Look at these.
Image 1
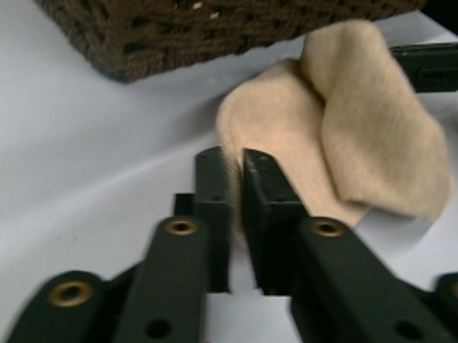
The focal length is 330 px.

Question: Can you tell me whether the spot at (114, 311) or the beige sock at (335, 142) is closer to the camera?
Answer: the spot at (114, 311)

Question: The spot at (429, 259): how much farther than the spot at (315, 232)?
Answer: ~3 in

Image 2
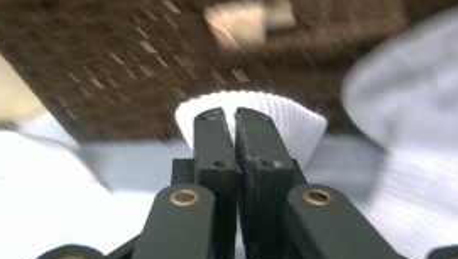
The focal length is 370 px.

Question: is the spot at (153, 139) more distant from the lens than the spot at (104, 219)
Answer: yes

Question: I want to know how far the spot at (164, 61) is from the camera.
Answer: ~8 in

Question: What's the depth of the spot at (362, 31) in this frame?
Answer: ~6 in

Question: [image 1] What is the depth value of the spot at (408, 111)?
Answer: ~5 in

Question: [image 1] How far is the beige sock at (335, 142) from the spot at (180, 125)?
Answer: ~3 in

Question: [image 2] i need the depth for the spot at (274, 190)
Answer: ~3 in

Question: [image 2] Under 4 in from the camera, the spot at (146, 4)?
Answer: no

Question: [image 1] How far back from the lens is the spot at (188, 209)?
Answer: ~3 in

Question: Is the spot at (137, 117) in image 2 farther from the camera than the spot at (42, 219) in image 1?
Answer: yes

